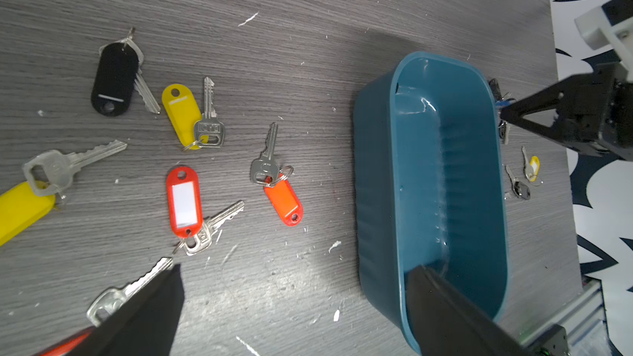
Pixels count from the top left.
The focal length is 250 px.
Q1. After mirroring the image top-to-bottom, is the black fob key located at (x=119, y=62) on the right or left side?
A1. left

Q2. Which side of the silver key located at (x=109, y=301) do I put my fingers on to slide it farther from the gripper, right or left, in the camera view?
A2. right

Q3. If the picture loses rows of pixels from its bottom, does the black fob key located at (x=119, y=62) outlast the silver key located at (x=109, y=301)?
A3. yes

